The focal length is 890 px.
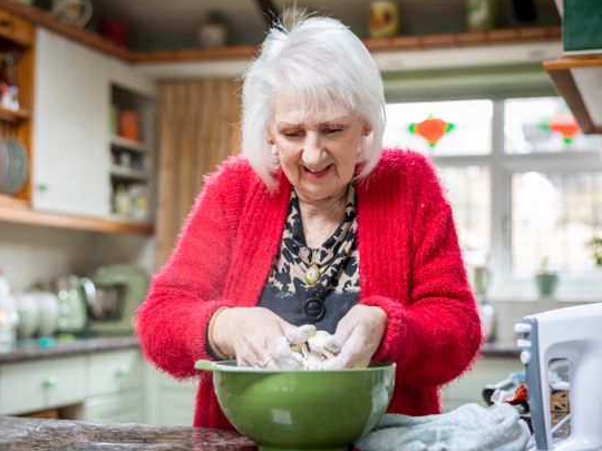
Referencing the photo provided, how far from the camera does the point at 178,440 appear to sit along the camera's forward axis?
1324mm

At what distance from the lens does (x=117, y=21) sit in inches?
185

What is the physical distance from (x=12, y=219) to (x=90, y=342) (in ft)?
2.02

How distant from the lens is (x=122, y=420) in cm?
396

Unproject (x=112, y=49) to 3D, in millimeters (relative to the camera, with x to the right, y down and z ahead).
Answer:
(-930, -867, 4368)

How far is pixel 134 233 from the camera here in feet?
15.5

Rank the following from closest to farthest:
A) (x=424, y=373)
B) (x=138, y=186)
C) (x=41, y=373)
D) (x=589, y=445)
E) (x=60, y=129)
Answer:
(x=589, y=445)
(x=424, y=373)
(x=41, y=373)
(x=60, y=129)
(x=138, y=186)

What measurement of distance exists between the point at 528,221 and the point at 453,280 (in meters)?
3.37

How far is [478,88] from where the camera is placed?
4.71m

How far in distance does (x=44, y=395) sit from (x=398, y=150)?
2.19 meters

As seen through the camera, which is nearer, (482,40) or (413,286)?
(413,286)

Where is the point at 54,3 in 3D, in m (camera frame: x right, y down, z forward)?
(-1.17, -1.05, 4.19)

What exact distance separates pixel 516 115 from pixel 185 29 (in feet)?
6.17

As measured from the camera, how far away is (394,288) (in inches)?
59.7

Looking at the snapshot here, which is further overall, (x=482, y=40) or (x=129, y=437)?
(x=482, y=40)

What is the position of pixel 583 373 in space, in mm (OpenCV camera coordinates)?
(370, 194, 1174)

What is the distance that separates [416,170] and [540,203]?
3291 millimetres

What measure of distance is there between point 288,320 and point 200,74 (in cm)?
344

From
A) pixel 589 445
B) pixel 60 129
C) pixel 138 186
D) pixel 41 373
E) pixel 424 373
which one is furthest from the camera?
pixel 138 186

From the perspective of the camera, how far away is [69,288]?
4.43 metres

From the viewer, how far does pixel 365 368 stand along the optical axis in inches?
48.4

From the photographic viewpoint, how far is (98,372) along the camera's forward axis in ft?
12.3

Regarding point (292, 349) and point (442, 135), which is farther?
point (442, 135)
